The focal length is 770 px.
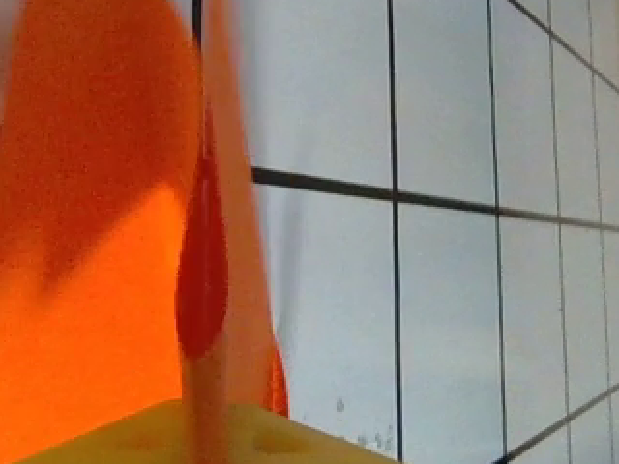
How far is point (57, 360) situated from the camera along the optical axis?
12.7 cm

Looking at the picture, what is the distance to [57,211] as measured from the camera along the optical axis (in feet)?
0.418

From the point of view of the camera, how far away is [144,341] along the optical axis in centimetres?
14.3

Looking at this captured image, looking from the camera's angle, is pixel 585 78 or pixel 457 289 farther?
pixel 585 78

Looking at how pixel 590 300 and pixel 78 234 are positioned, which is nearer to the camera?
pixel 78 234

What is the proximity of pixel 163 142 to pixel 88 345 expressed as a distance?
0.041 meters

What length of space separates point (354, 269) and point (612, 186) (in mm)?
373

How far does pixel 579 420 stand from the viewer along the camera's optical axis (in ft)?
1.439

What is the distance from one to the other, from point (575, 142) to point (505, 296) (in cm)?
15.9

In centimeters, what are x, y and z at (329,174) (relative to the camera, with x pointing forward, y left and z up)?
(21.2, -0.5, 1.6)

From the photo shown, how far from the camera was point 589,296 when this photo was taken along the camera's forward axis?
0.472m

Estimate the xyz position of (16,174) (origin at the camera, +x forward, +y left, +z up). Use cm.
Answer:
(12.1, 4.8, 0.9)

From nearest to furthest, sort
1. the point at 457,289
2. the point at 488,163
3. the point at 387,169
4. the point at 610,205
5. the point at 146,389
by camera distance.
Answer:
the point at 146,389
the point at 387,169
the point at 457,289
the point at 488,163
the point at 610,205

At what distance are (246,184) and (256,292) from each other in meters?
0.025

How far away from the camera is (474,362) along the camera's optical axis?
0.997 ft

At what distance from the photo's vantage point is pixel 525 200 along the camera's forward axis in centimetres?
37.1

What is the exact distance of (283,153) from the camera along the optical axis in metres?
0.192

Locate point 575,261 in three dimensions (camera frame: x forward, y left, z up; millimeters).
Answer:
(448, -144, -15)

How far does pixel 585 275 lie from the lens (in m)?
0.465

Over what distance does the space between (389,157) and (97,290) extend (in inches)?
5.21

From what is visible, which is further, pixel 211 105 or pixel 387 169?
pixel 387 169

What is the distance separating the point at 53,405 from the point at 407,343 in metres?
0.145

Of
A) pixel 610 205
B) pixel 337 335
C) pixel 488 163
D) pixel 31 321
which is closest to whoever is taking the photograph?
pixel 31 321
